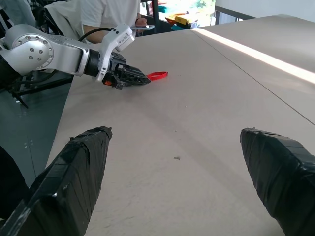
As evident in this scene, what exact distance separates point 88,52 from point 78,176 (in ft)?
1.03

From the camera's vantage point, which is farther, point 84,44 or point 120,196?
point 84,44

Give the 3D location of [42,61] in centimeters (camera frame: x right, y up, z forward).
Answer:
(-17.0, 8.6, 29.1)

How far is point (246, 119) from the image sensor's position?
11.99 inches

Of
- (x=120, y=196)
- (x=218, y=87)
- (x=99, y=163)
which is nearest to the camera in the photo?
(x=99, y=163)

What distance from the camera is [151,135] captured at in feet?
0.97

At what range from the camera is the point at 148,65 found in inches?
19.55

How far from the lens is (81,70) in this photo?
341 millimetres

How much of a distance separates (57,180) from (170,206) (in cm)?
17.3

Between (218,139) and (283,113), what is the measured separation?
0.13 metres

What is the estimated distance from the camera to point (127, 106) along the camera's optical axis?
1.189ft

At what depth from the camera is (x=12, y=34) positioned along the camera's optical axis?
0.27 m

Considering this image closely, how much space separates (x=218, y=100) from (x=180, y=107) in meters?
0.07

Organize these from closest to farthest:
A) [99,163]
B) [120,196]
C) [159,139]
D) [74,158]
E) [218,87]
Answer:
[74,158] → [99,163] → [120,196] → [159,139] → [218,87]

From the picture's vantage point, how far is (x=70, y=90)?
17.01 inches

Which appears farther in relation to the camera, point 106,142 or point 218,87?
point 218,87

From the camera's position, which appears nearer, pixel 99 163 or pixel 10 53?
pixel 99 163

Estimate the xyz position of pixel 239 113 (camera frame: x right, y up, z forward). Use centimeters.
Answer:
(13.9, 0.8, 31.9)

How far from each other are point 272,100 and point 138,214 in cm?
29.5

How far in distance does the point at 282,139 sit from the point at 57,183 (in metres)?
0.08

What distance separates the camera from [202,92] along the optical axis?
37.9 cm

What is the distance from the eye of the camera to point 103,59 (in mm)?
339

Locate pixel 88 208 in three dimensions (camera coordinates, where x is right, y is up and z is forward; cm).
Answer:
(-2.6, -3.5, 7.4)
